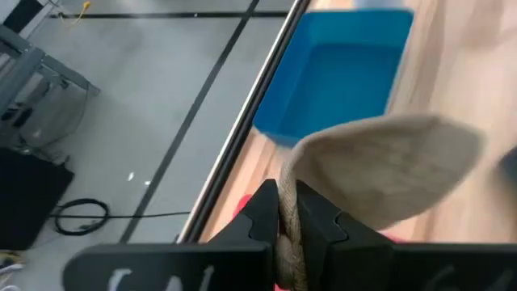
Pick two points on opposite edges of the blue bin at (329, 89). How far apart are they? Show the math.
Actual span ≈ 19.1 cm
Edges: (285, 50), (387, 98)
Span in the image = sqrt((387 - 285)^2 + (98 - 50)^2) = 113 px
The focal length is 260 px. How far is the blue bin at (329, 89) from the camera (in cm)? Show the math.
Depth = focal length * actual span / span in the image = 260 * 19.1 / 113 = 43.9 cm
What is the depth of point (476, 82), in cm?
38.4
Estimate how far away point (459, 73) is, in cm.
39.9
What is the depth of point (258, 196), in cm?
8.8
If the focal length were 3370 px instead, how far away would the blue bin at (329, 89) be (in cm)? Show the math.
Depth = focal length * actual span / span in the image = 3370 * 19.1 / 113 = 569.6 cm
